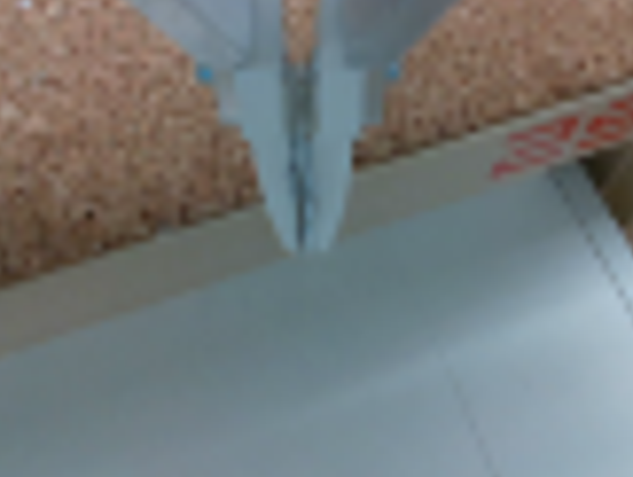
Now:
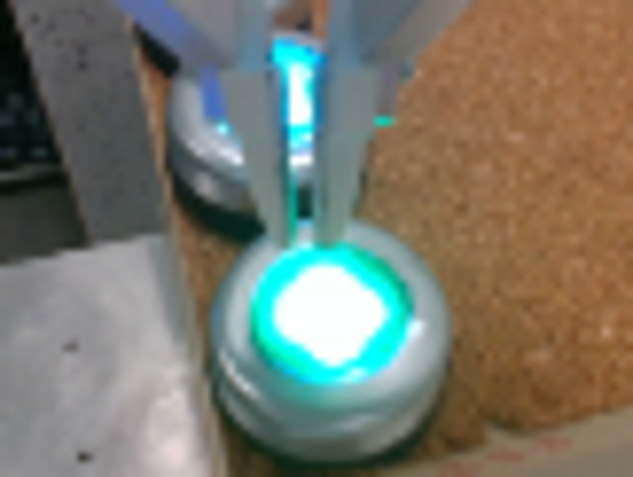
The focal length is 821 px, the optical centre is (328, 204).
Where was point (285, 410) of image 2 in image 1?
out of view
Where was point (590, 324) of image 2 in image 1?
out of view
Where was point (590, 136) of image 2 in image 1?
out of view
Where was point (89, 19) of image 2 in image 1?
out of view
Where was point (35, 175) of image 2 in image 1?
out of view
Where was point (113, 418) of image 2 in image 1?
out of view
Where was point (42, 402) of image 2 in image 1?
out of view
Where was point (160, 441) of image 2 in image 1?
out of view
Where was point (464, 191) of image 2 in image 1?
out of view
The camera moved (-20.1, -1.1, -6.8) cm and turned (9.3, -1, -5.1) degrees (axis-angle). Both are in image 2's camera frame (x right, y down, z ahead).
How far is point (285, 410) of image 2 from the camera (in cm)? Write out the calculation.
In image 1: out of view, so can't triangulate
Depth ≈ 21.1 cm
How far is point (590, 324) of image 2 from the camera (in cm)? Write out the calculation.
In image 1: out of view, so can't triangulate
Depth ≈ 26.4 cm
